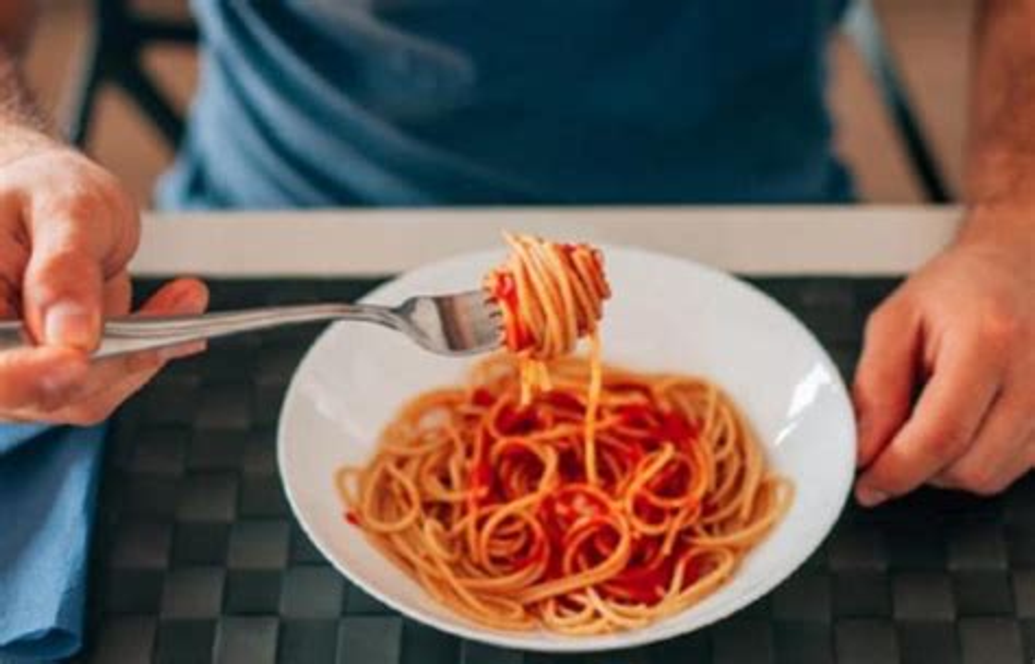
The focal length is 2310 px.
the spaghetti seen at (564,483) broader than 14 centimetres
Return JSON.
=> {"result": true}
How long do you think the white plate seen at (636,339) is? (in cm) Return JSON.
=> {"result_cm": 24.4}
